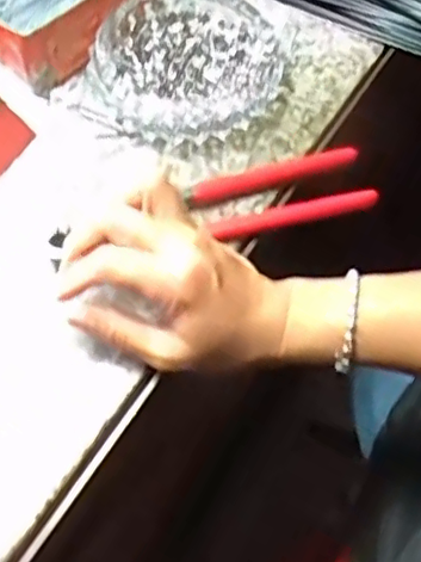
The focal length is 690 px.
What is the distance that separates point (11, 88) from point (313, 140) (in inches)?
8.56

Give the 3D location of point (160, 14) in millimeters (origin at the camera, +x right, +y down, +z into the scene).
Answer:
(-36, -187, 499)

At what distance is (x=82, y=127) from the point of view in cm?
47.9

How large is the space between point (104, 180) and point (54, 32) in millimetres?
102

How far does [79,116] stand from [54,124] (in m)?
0.02

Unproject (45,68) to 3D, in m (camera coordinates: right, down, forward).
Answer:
(-0.111, -0.143, 0.472)

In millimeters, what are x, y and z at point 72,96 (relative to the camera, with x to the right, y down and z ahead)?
(-96, -128, 485)

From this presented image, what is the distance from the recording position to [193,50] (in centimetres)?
48.5

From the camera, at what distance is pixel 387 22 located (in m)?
0.51

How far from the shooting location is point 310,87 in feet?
1.59

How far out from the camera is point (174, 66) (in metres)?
0.48

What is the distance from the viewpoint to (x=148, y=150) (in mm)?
452

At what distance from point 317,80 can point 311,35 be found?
1.86 inches

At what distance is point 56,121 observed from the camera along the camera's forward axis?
48.3 centimetres

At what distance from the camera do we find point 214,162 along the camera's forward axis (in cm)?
45.6

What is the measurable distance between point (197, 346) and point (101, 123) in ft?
0.64

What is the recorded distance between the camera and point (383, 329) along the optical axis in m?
0.37
